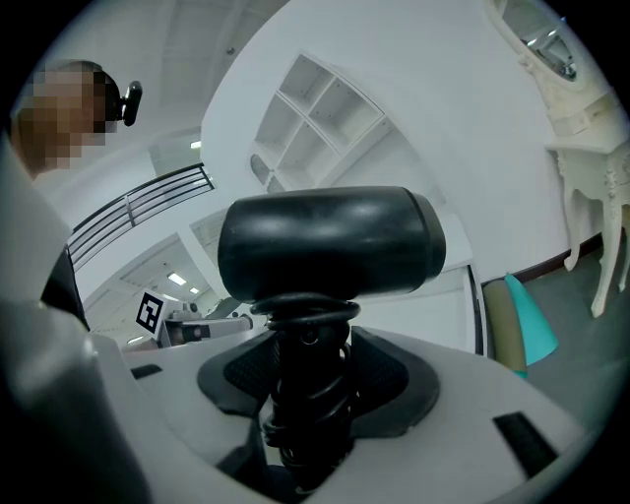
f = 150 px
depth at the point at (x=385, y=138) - 681 mm
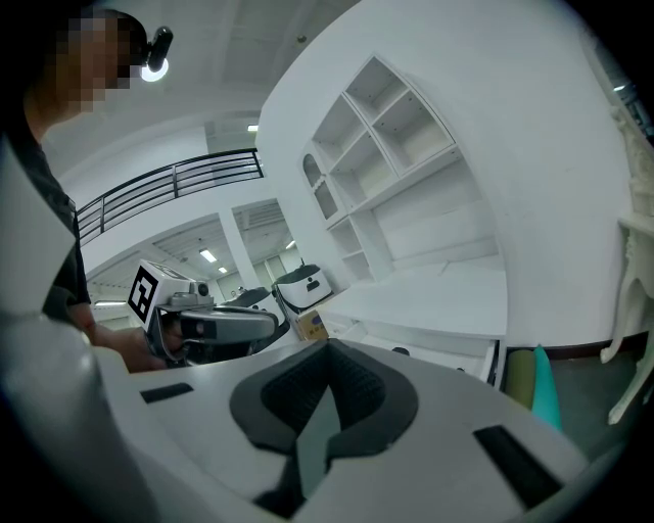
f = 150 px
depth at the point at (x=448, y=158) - 502 mm
